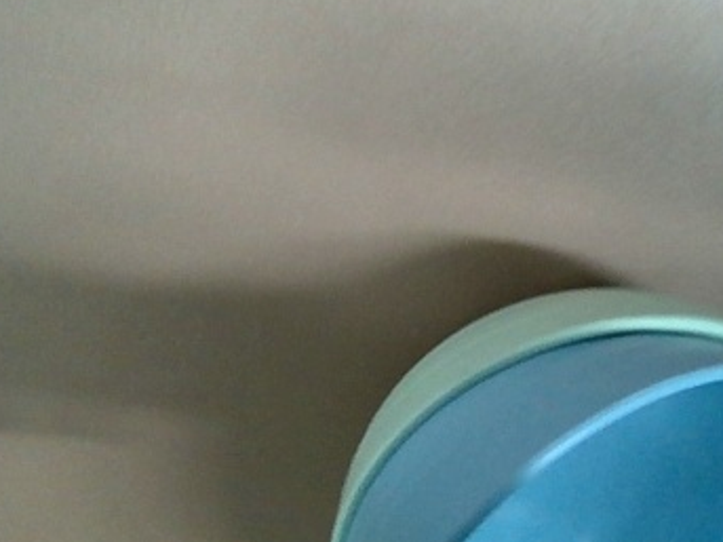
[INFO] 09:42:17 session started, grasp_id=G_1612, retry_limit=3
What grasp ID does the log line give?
The grasp ID is G_1612.
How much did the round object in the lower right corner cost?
Can't tell from the photo.
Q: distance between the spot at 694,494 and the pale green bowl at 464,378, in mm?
About 93 millimeters.
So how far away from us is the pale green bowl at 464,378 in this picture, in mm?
Its depth is about 169 millimeters.
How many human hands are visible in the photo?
None.
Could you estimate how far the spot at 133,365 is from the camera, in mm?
The spot at 133,365 sits about 220 millimeters away.
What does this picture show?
A close view of a round, bowl-like object with a pale green rim and a blue inside, partly in frame against a plain beige-grey surface with soft shadows.
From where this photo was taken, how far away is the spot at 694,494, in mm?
That's 215 millimeters.
